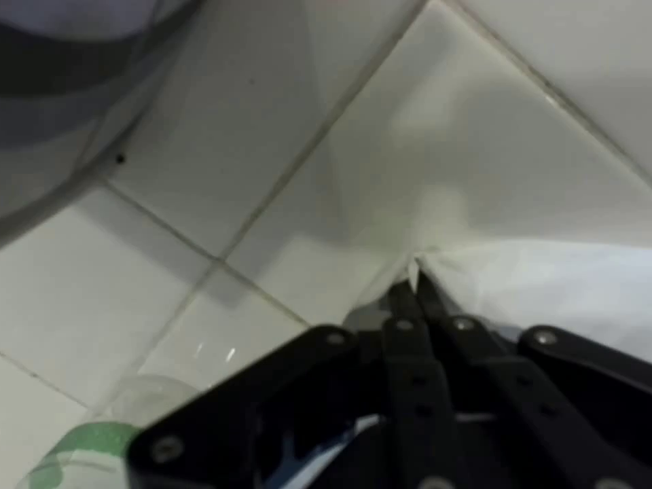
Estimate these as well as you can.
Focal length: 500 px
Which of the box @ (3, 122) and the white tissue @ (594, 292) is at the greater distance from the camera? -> The white tissue.
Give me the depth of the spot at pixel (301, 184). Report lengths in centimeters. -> 16.3 cm.
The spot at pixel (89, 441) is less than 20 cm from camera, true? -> Yes.
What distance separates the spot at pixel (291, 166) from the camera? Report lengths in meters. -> 0.160 m.
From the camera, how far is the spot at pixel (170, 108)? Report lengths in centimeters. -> 15.6 cm.
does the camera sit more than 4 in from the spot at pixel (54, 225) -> Yes.
